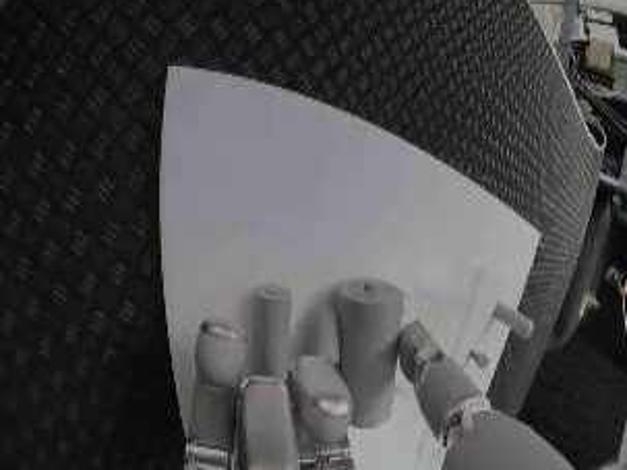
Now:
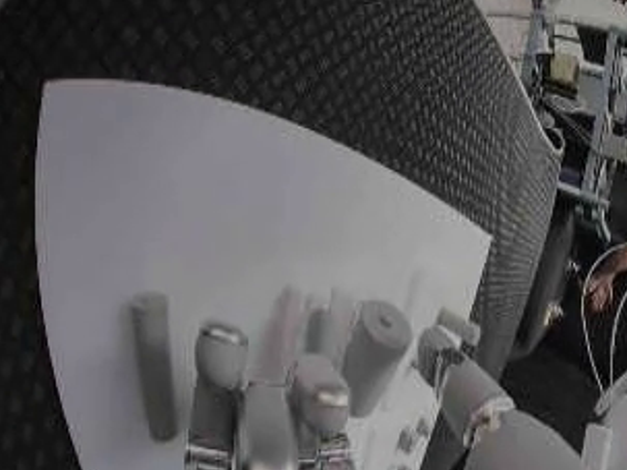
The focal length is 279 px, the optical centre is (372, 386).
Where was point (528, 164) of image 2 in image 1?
[572, 159]
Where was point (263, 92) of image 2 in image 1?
[356, 98]
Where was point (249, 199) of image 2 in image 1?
[345, 198]
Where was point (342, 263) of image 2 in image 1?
[417, 259]
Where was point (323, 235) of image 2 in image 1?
[404, 232]
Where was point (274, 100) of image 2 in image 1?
[365, 106]
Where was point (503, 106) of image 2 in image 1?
[549, 100]
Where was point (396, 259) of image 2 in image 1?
[460, 255]
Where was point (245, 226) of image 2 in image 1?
[341, 223]
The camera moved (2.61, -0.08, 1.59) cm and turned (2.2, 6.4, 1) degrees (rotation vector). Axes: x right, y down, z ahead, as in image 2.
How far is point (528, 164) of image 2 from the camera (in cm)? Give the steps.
Same point in image 1: (572, 159)
Lens distortion: too large to triangulate
Depth by eye ≈ 31.5 cm
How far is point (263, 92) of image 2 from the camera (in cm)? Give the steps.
Same point in image 1: (356, 98)
Lens distortion: too large to triangulate
Depth by eye ≈ 8.9 cm
